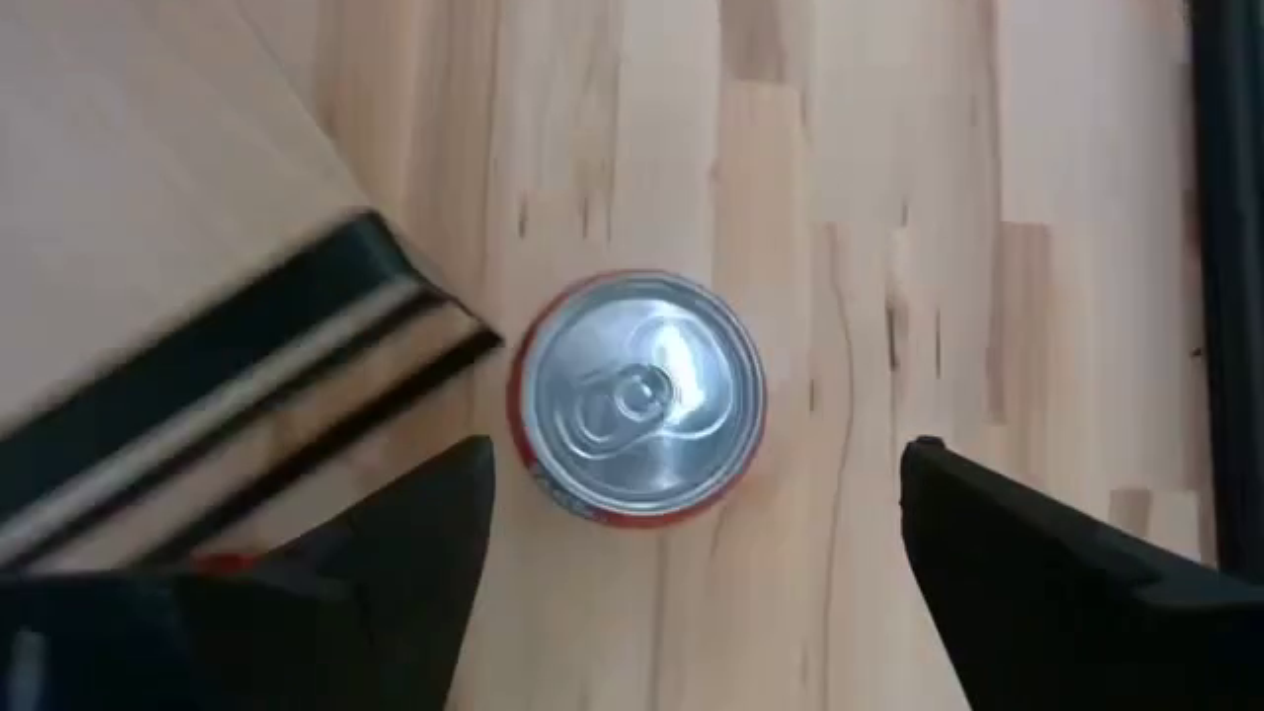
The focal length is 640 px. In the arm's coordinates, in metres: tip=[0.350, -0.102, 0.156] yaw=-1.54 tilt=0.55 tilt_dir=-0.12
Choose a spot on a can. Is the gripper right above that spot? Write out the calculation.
Can: at (638, 397)
Spot straight below the gripper: (676, 470)
Gap right in the image ≈ -0.009 m
Gap up in the image ≈ 0.015 m
Image right, in the arm's axes = (cos(yaw), sin(yaw)) = (cos(-1.54), sin(-1.54)) = (0.031, -1.000)
Image up, in the arm's axes = (-sin(yaw), cos(yaw)) = (1.000, 0.031)
Move = gap right * image right + gap up * image up = -0.009 * (0.031, -1.000) + 0.015 * (1.000, 0.031) = (0.015, 0.009) m
Target = tip + move = (0.350, -0.102) + (0.015, 0.009) = (0.365, -0.093) m
Length of the move = sqrt(0.015^2 + 0.009^2) = 0.017 m
Lined up (within 0.02 m)? 0.017 < 0.02, so yes
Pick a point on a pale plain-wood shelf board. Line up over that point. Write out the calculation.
Pale plain-wood shelf board: at (897, 164)
Spot straight below the gripper: (676, 470)
Gap right in the image ≈ 0.114 m
Gap up in the image ≈ 0.134 m
Image right, in the arm's axes = (cos(yaw), sin(yaw)) = (cos(-1.54), sin(-1.54)) = (0.031, -1.000)
Image up, in the arm's axes = (-sin(yaw), cos(yaw)) = (1.000, 0.031)
Move = gap right * image right + gap up * image up = 0.114 * (0.031, -1.000) + 0.134 * (1.000, 0.031) = (0.138, -0.110) m
Target = tip + move = (0.350, -0.102) + (0.138, -0.110) = (0.488, -0.212) m
Length of the move = sqrt(0.138^2 + (-0.110)^2) = 0.176 m
Lined up already (within 0.02 m)? 0.176 >= 0.02, so no
